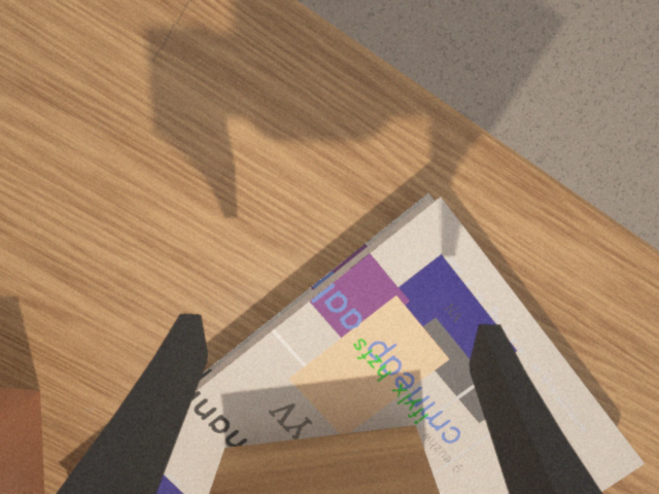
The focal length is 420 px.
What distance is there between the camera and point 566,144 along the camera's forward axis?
1.05m

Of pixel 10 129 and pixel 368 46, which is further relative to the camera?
pixel 368 46

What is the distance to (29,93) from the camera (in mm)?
155

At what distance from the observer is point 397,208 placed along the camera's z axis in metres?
0.17

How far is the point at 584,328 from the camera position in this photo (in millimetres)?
177

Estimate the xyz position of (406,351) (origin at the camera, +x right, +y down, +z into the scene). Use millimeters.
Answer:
(29, 39, 158)

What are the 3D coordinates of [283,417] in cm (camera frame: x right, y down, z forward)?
(-1.8, 6.6, 16.3)

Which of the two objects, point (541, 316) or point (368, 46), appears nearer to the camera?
point (541, 316)

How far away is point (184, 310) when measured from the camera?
17.3 cm

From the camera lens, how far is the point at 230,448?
16.4 cm

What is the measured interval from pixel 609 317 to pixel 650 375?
0.112ft

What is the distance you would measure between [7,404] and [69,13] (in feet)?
0.50

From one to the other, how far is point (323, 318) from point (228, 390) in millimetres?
47

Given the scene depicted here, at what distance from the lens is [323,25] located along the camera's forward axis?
152 millimetres

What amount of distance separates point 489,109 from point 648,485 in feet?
3.21

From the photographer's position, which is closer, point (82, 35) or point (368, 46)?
point (82, 35)

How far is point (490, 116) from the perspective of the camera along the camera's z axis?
1.03 metres

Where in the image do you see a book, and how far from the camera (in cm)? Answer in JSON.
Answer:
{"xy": [391, 364], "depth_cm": 15.9}
